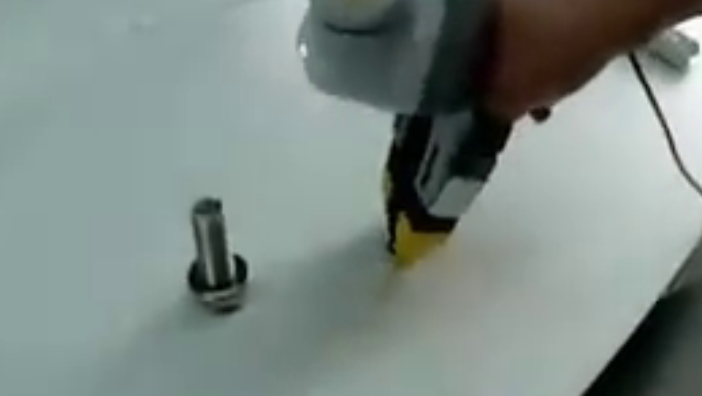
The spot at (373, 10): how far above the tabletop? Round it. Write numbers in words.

eighteen centimetres

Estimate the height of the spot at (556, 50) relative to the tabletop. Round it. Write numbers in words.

seventeen centimetres

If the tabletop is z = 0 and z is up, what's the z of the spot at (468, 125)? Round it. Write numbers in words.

twelve centimetres

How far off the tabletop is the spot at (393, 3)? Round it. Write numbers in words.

nineteen centimetres

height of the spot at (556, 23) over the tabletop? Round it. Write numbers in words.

eighteen centimetres

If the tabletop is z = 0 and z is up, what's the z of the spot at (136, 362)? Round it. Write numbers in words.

zero centimetres

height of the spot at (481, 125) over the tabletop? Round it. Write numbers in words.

twelve centimetres

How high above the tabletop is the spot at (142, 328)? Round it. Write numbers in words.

zero centimetres

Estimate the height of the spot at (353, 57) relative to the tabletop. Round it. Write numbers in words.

sixteen centimetres

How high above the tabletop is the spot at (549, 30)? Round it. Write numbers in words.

seventeen centimetres

